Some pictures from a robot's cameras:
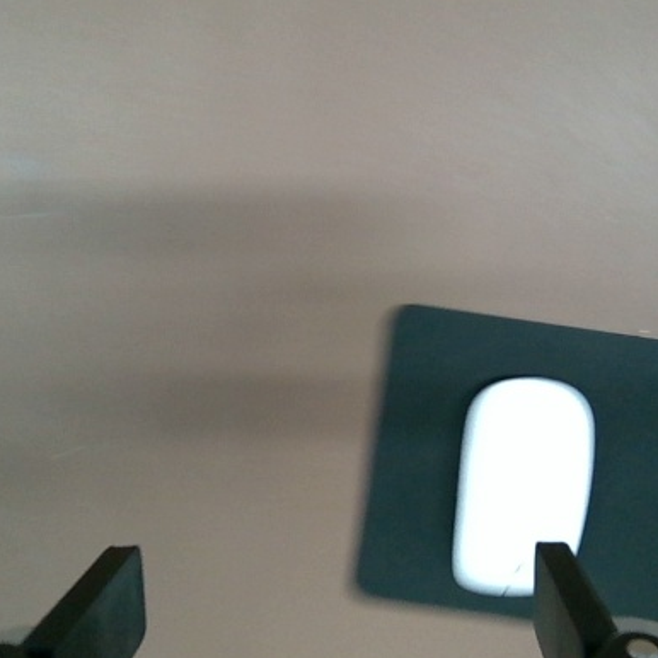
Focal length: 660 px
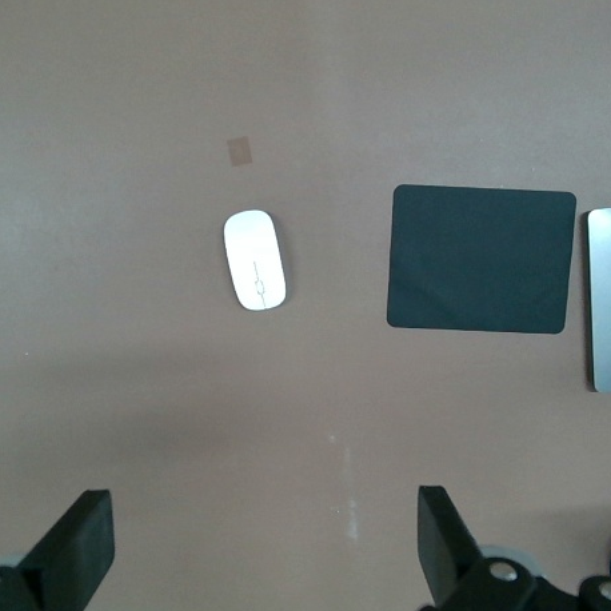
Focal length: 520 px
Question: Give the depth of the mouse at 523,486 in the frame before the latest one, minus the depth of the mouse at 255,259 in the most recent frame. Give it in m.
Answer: -0.270 metres

